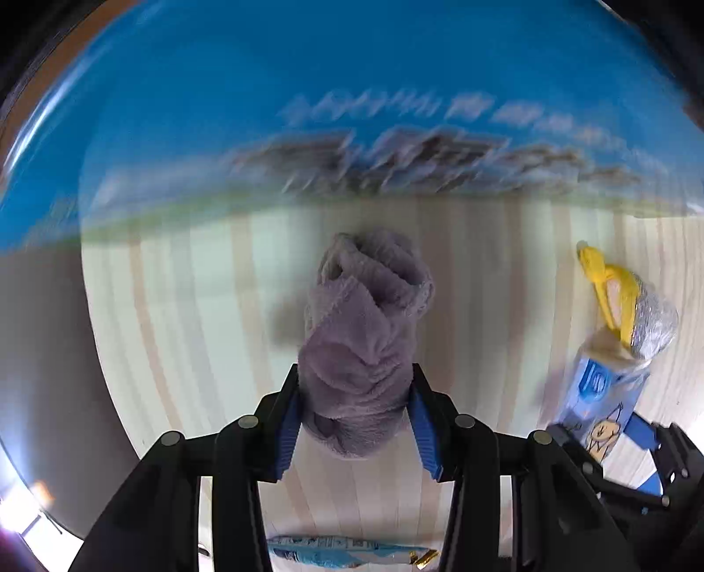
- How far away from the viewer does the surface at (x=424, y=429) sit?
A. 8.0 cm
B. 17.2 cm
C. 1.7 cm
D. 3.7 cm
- A
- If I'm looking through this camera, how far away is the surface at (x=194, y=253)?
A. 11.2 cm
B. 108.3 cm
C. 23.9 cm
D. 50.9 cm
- A
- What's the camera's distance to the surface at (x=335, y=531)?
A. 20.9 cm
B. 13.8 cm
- B
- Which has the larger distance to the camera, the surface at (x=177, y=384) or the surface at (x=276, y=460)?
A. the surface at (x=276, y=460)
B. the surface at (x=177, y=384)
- B
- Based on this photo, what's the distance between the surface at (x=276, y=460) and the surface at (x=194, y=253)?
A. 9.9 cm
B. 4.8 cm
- A
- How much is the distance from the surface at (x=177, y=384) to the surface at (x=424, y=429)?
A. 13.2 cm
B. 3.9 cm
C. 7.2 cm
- A
